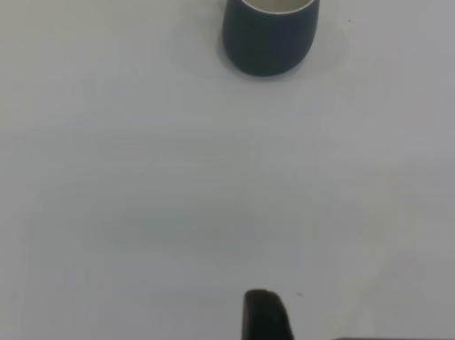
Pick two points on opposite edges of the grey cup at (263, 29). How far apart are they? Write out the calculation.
Actual size ~ 8.8 cm
Endpoints: (222, 29), (315, 29)
Size in pixels = 315 - 222 = 93 px
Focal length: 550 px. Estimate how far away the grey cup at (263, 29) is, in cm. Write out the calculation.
Distance = focal length * actual size / size in pixels = 550 * 8.8 / 93 = 52.0 cm
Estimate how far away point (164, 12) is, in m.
0.58
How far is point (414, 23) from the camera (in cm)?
55.8
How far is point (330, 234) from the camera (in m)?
0.47
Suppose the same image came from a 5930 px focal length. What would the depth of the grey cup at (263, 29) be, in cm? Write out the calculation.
Distance = focal length * actual size / size in pixels = 5930 * 8.8 / 93 = 561.1 cm
